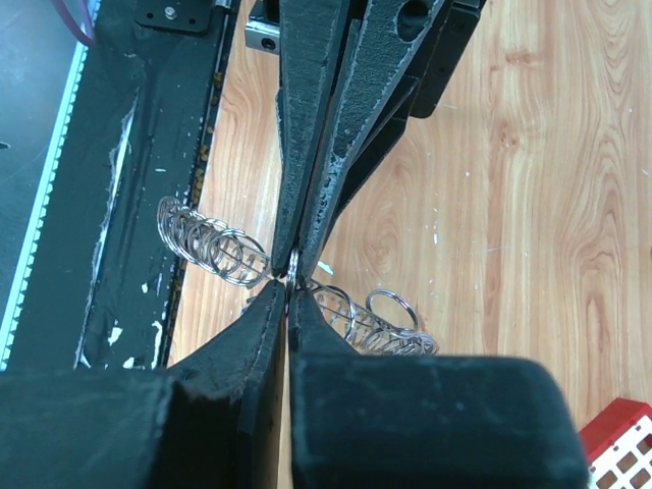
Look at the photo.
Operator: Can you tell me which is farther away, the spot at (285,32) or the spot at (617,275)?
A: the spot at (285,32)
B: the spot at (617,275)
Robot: B: the spot at (617,275)
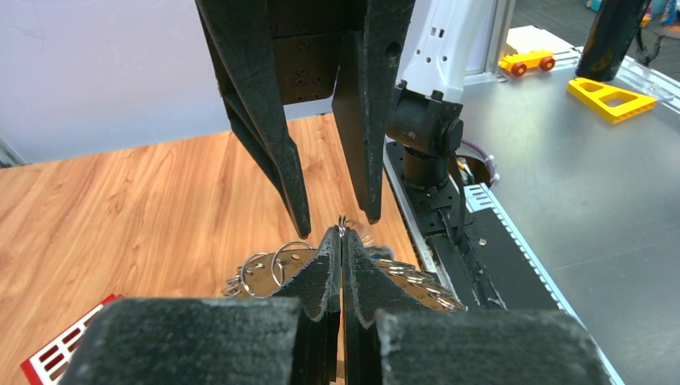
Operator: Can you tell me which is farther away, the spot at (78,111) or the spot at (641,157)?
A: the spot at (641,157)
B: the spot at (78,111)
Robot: B: the spot at (78,111)
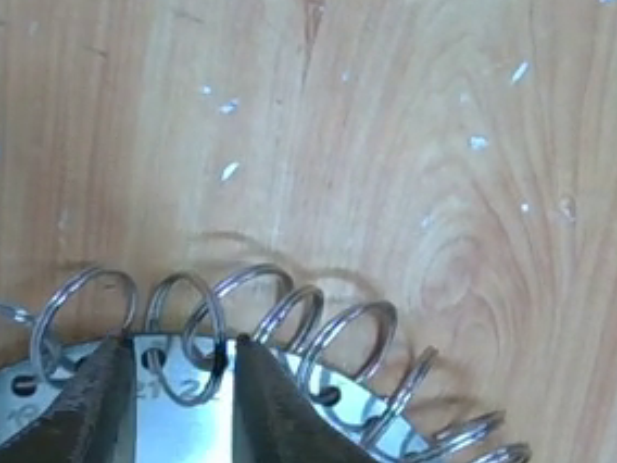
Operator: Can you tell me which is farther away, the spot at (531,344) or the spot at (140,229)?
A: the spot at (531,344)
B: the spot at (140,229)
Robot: A: the spot at (531,344)
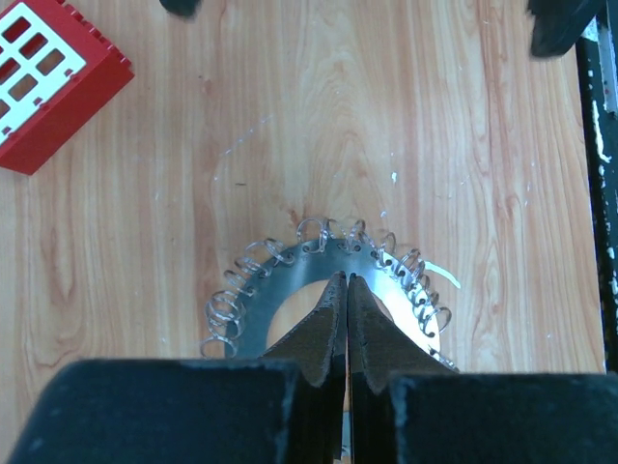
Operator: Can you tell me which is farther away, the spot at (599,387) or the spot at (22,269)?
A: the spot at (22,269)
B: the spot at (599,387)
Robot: A: the spot at (22,269)
